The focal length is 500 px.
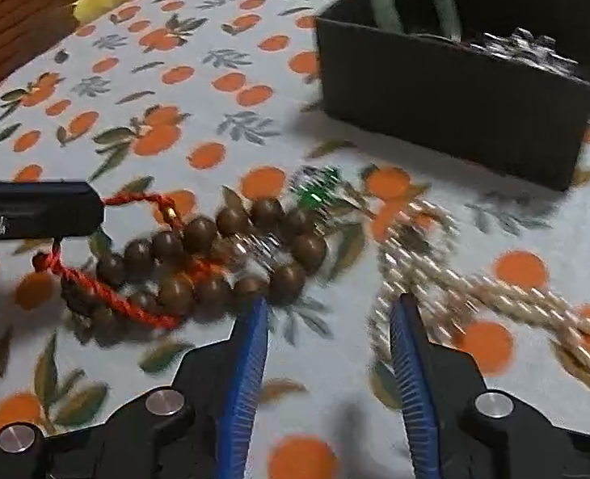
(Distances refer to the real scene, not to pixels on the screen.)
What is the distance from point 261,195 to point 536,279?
12.1 centimetres

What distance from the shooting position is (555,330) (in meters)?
0.154

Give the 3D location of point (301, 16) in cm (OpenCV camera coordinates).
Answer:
(0.3, -16.0, 33.4)

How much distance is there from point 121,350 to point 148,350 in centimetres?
1.1

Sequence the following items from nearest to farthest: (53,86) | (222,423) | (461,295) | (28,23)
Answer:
(222,423) < (461,295) < (53,86) < (28,23)

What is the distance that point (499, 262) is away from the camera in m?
0.177

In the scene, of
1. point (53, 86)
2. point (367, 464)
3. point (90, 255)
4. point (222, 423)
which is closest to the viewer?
point (222, 423)

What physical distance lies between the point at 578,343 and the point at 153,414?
139 mm

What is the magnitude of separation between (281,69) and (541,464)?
10.47 inches

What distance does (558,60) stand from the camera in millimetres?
233

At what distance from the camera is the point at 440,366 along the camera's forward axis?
94 mm

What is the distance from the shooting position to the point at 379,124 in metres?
0.229

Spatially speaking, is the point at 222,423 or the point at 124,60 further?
the point at 124,60

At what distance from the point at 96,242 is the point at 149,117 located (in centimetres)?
9.3

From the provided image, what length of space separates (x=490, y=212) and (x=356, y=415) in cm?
10.0

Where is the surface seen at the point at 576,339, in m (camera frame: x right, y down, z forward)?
(0.096, 0.037, 0.150)

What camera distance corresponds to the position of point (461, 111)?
0.641ft

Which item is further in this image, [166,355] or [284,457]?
[166,355]

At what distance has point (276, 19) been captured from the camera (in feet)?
1.104

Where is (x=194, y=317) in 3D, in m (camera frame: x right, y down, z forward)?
(-0.038, 0.030, 0.183)

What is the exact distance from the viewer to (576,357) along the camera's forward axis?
14.7 cm

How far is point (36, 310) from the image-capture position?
0.194 metres

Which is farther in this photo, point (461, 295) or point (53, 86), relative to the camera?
point (53, 86)
